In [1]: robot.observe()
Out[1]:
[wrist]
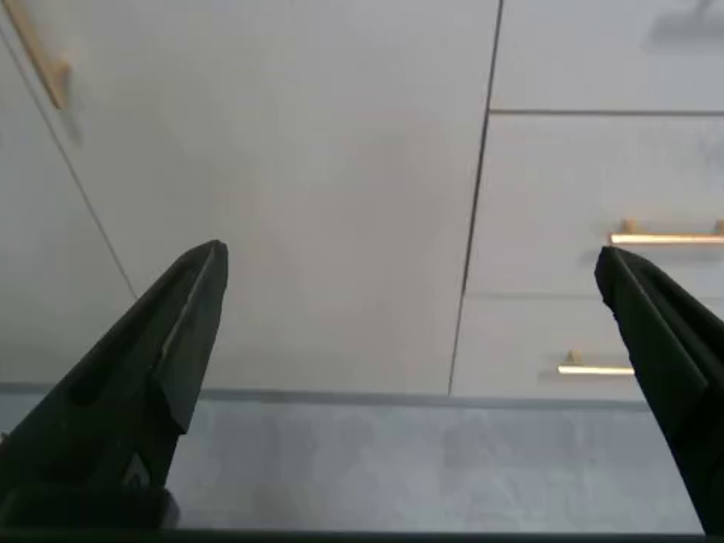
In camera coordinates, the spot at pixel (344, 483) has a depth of 711 mm.
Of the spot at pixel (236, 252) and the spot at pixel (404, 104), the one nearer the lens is the spot at pixel (404, 104).
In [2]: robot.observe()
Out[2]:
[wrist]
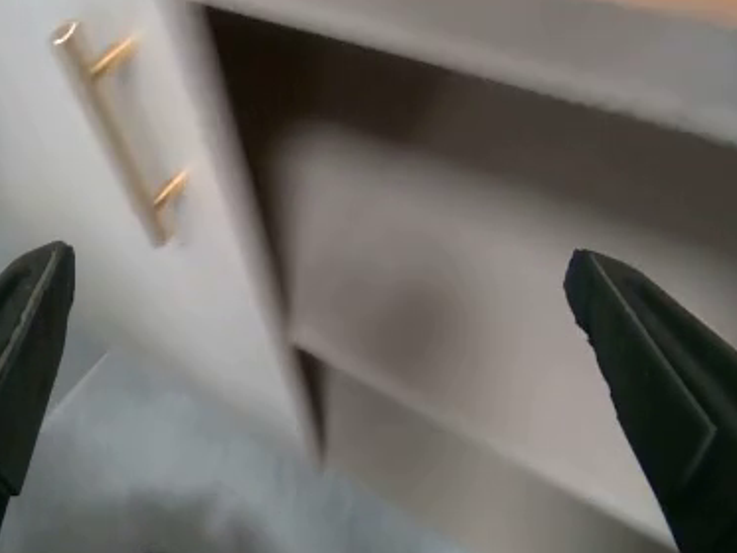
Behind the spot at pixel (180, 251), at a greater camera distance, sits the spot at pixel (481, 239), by 149 mm.
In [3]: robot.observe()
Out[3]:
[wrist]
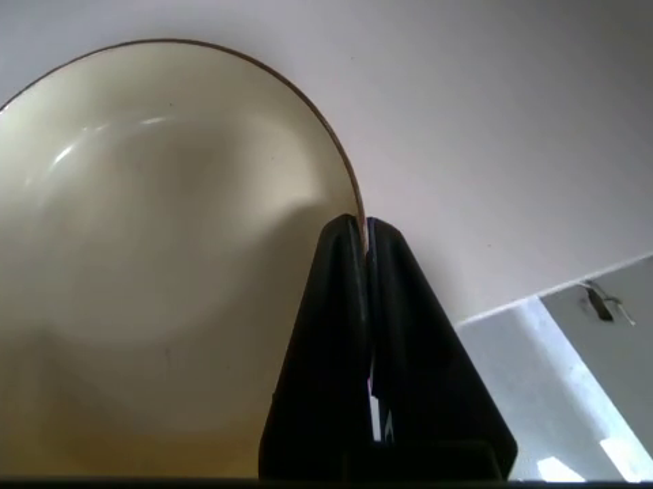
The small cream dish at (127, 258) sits 161 mm from the camera.
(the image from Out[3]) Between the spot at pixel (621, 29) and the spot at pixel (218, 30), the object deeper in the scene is the spot at pixel (218, 30).
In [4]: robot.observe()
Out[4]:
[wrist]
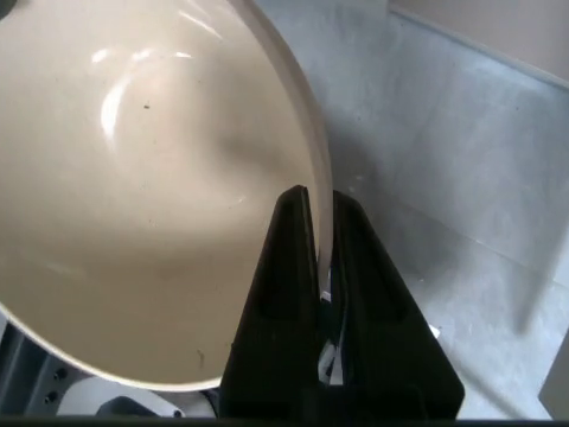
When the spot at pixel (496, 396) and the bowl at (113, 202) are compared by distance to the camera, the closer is the bowl at (113, 202).
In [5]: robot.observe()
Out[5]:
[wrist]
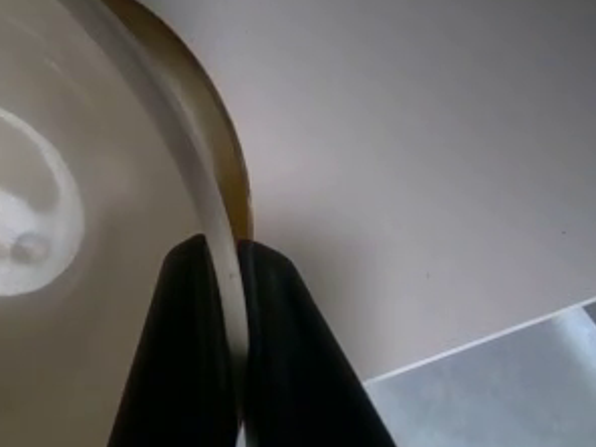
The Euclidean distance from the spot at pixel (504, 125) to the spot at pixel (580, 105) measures 18 mm.
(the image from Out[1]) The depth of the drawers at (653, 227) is 531 mm.
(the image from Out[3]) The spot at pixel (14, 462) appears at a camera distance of 130 mm.
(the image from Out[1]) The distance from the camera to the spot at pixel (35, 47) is 419 mm.
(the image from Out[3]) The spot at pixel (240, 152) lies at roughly 154 mm from the camera.
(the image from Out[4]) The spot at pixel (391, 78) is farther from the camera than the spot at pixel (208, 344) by 510 mm.
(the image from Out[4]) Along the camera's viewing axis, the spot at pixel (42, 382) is 379 mm out.
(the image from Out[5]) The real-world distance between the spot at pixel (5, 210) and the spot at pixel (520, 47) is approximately 139 mm.
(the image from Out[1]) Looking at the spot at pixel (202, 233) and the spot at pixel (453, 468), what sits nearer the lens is the spot at pixel (202, 233).
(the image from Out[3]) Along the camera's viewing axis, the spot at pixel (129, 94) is 155 mm out.
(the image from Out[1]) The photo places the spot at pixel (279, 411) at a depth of 793 mm.
